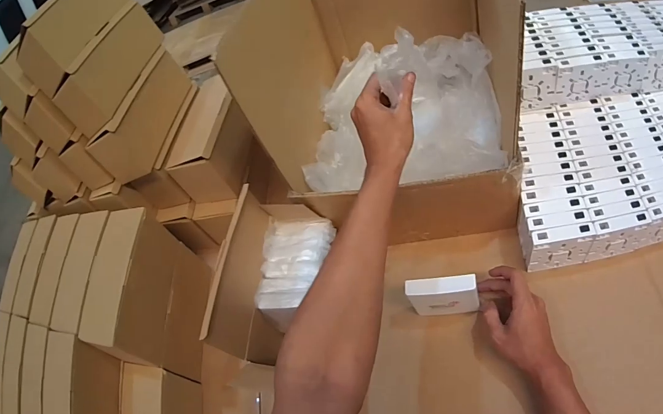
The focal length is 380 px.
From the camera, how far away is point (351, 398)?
1.001 feet

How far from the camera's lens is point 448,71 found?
0.542 metres

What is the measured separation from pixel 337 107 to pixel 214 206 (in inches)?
10.68

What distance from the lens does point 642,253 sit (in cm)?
41.9

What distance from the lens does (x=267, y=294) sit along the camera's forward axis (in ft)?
1.622

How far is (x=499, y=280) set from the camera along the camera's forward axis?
1.488 ft

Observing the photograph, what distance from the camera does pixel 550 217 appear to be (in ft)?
1.403

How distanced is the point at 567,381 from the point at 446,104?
0.446 metres

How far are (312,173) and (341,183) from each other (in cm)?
4.9

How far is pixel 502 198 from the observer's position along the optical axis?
18.03 inches

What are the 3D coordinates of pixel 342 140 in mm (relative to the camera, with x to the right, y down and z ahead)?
(15, -94, 537)

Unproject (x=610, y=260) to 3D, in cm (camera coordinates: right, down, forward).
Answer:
(39.4, 9.8, 43.9)

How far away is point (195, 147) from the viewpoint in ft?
1.799

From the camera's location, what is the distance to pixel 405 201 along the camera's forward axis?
50.1 centimetres

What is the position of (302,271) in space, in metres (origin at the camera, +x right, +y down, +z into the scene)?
(-0.042, 0.085, 0.501)
